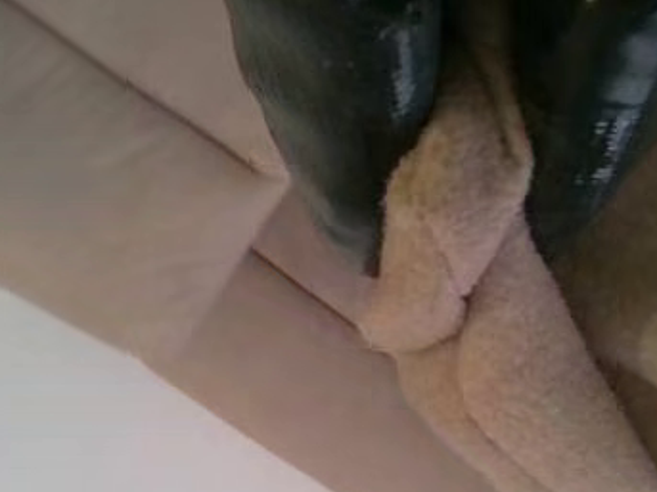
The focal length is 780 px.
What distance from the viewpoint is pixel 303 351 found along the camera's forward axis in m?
0.851

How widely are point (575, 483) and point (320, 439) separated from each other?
0.780m

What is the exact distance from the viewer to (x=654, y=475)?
0.303 ft

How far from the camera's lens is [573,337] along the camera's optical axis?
0.287 ft

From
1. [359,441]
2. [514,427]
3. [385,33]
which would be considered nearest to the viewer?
[385,33]

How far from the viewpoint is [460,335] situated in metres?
0.083

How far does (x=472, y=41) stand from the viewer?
0.222 ft

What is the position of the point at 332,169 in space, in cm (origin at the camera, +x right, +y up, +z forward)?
(0.0, 0.7, 7.4)

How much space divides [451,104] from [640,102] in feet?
0.053

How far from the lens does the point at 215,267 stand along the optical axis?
2.797 ft

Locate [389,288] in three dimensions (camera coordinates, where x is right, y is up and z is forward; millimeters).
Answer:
(6, -4, 77)

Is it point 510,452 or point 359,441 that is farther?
point 359,441

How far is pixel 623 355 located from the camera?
96 millimetres

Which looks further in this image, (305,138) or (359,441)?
(359,441)

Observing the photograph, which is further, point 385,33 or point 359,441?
point 359,441

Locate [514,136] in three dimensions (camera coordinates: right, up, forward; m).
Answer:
(0.016, 0.009, 0.066)

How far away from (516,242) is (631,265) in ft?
0.086

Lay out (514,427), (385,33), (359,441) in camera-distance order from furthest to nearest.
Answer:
(359,441)
(514,427)
(385,33)

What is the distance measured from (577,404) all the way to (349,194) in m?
0.038

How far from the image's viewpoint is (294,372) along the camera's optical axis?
85.1 centimetres

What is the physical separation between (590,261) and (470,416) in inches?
1.01

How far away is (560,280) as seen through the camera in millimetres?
99
